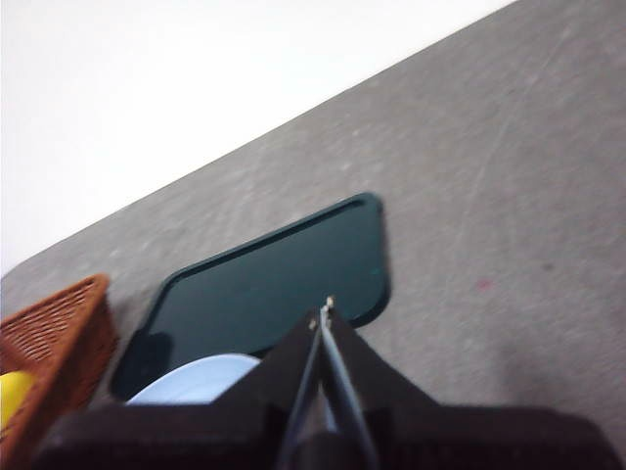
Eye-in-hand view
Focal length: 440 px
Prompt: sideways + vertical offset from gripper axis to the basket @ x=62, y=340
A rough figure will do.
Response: 22 cm left and 15 cm down

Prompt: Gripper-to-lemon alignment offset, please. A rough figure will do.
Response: 26 cm left and 19 cm down

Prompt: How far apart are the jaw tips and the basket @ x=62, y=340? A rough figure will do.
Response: 34 cm

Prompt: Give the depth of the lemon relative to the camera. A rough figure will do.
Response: 38 cm

